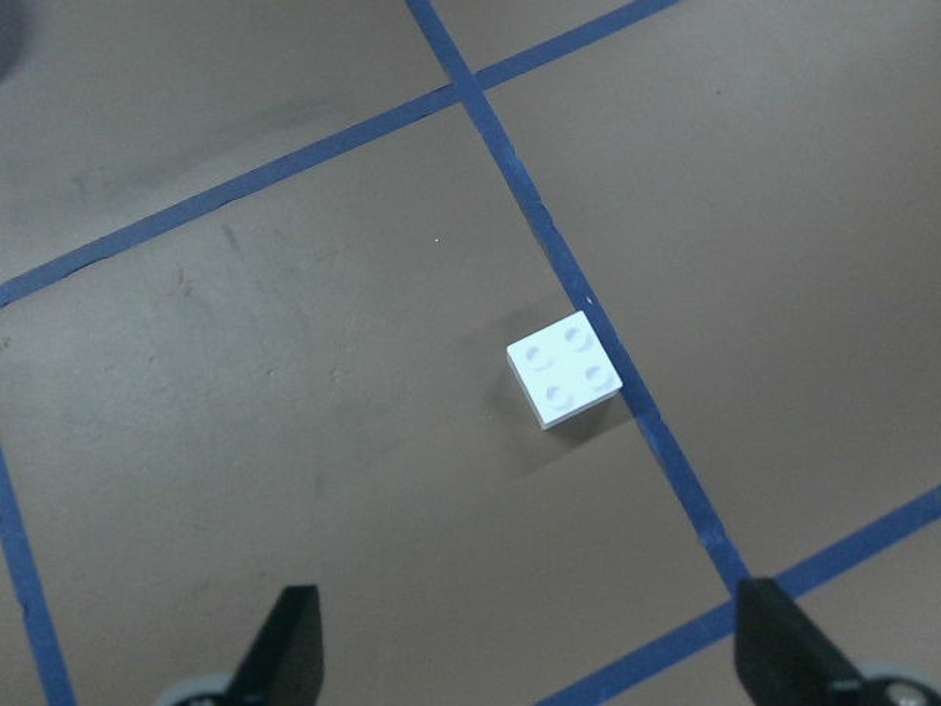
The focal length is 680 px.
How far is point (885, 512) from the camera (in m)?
0.251
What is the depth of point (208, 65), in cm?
30.9
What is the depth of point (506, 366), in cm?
27.0
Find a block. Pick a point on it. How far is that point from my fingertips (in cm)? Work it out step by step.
Where the fingertips would meet: pixel (523, 599), depth ≈ 16.0 cm
Block: pixel (563, 368), depth ≈ 24.8 cm
Ahead = object depth - fingertip depth = 24.8 - 16.0 = 8.8 cm
Right of the fingertips ≈ 2.1 cm
Down from the fingertips ≈ -5.2 cm
Straight-line distance = √(ahead² + right² + down²) = √(8.8² + 2.1² + (-5.2)²) = 10.4 cm
